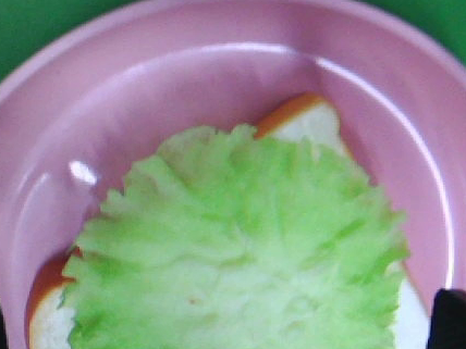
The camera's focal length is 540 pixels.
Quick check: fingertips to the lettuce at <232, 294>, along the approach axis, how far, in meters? 0.056m from the fingertips.
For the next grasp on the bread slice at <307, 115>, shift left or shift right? Easy: right.
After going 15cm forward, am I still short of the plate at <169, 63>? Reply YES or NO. NO
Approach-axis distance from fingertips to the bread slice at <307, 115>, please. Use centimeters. 6.8cm forward.
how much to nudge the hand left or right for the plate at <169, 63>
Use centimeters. 1.4cm left or so.
